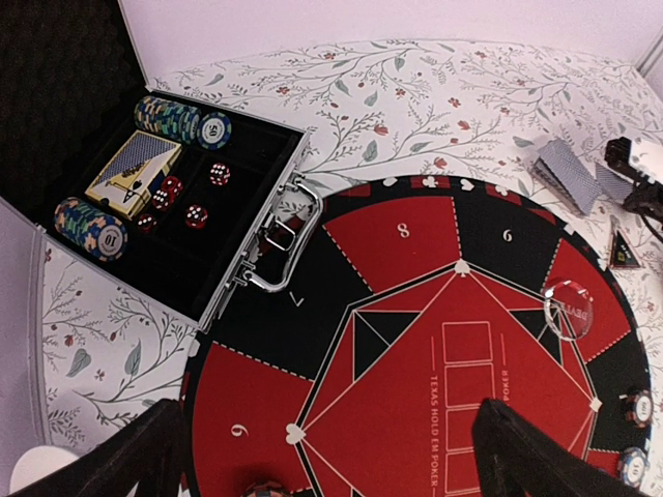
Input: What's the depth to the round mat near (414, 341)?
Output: around 10.9 inches
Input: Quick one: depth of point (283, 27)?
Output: around 15.5 inches
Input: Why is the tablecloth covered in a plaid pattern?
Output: It's floral, not plaid.
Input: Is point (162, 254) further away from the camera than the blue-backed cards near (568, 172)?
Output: no
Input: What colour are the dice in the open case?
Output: The dice are red with white dots.
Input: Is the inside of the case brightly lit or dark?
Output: The inside of the case looks quite dark, while the pale patterned surface around it is brighter.
